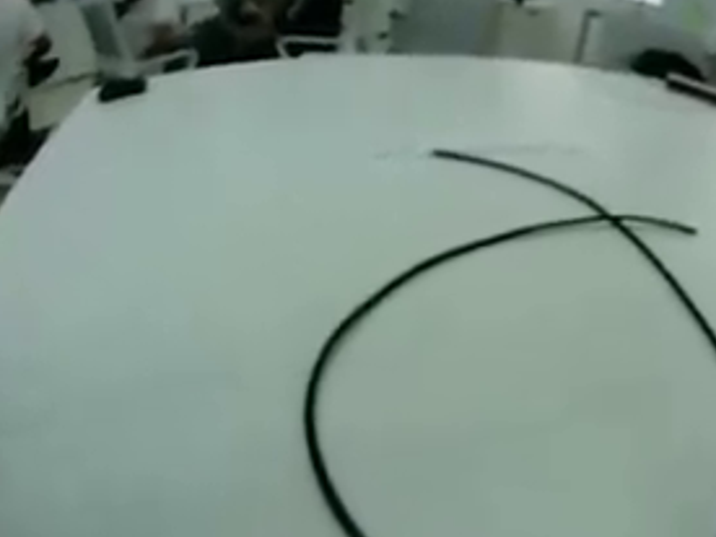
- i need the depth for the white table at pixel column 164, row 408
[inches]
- 12.0 in, roughly.
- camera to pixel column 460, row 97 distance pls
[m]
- The depth is 0.865 m.
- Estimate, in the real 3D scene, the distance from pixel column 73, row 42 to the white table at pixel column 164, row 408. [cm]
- About 493.3 cm, straight-line.
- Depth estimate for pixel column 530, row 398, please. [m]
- The camera is 0.307 m from pixel column 530, row 398.
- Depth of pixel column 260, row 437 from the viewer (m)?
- The depth is 0.287 m.
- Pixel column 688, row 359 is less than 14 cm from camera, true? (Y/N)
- N
